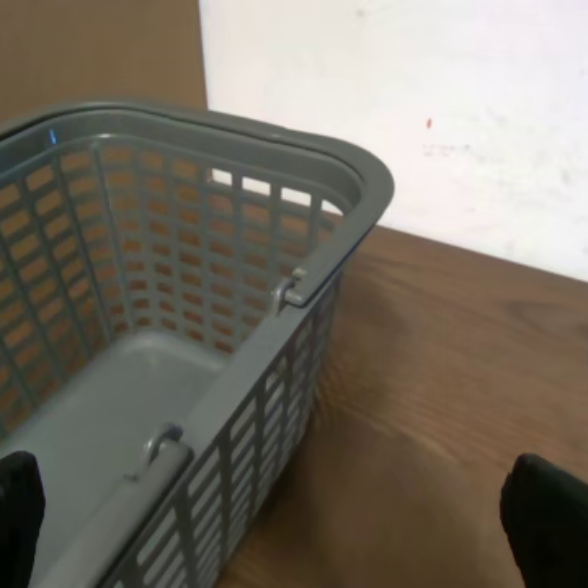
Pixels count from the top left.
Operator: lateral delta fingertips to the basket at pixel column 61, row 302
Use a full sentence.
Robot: The TCP must translate sideways to align with the basket at pixel column 61, row 302, by 0.190 m to the left.
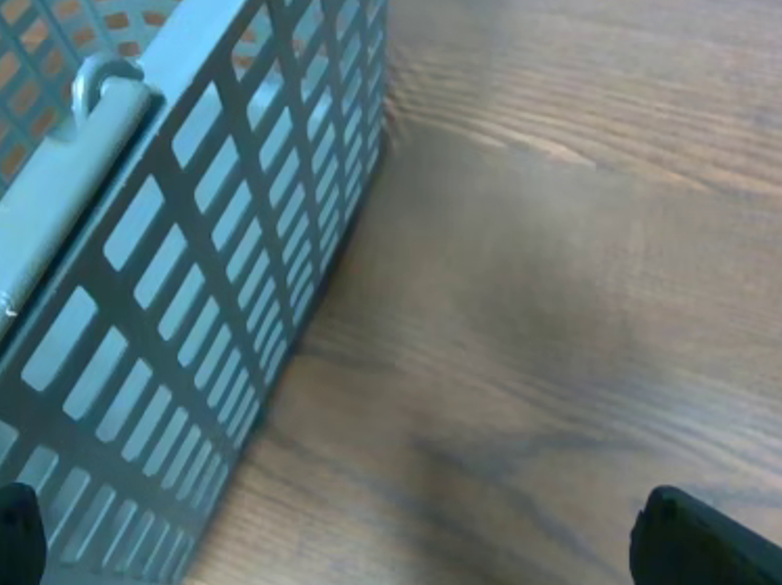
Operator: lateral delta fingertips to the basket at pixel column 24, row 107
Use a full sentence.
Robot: The TCP must translate sideways to align with the basket at pixel column 24, row 107, by 0.206 m to the left.
